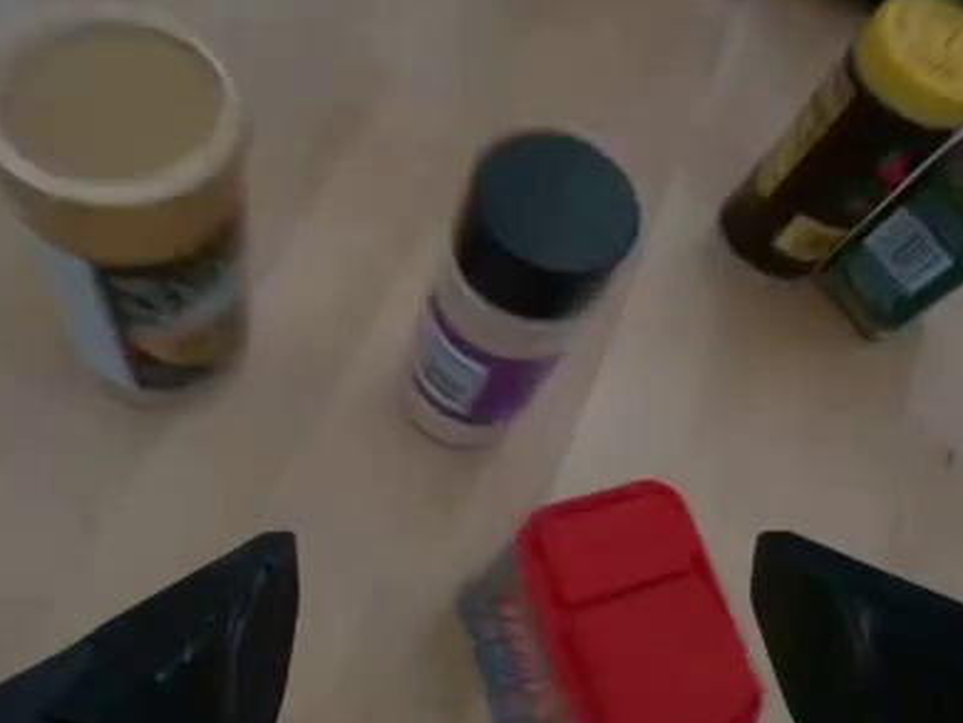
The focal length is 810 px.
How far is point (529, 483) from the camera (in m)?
0.286
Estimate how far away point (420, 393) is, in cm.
26.6
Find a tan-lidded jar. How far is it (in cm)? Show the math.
Position in the image: (107, 122)
Opposite edges: (34, 236), (244, 134)
Size in pixels = √((244 - 34)² + (236 - 134)²) = 233 px
Physical size ≈ 5.3 cm
Distance = focal length × physical size / size in pixels = 810 × 5.3 / 233 = 18.4 cm
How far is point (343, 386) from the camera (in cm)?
28.6
